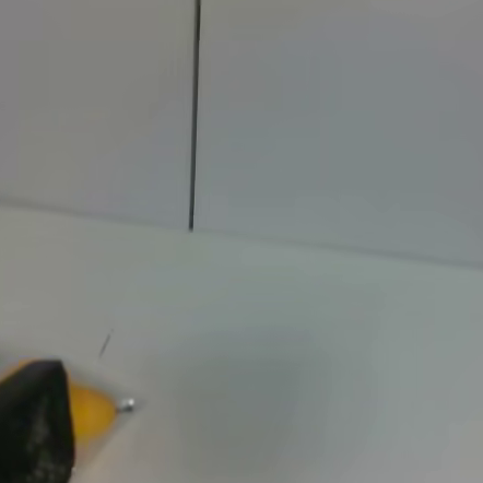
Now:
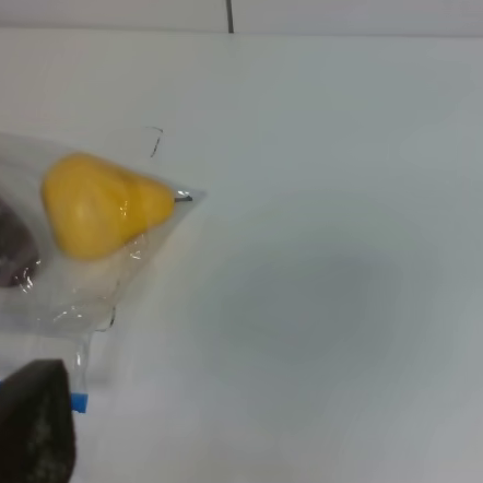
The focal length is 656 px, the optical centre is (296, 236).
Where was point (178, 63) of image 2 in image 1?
[137, 257]
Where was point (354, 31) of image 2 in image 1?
[301, 240]
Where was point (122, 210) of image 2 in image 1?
hidden
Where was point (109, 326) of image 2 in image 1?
out of view
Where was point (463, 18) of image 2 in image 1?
[397, 241]
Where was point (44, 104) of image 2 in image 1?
[2, 289]
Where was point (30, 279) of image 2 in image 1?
out of view
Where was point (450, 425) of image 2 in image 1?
out of view
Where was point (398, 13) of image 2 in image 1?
[341, 231]
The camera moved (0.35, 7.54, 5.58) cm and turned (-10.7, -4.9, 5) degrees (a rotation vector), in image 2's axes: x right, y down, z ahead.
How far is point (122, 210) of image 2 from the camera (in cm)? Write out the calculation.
Match in image 1: hidden, so can't triangulate
Estimated depth ≈ 48.1 cm
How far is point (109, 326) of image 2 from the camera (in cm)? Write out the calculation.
Match in image 1: out of view, so can't triangulate
Estimated depth ≈ 46.2 cm
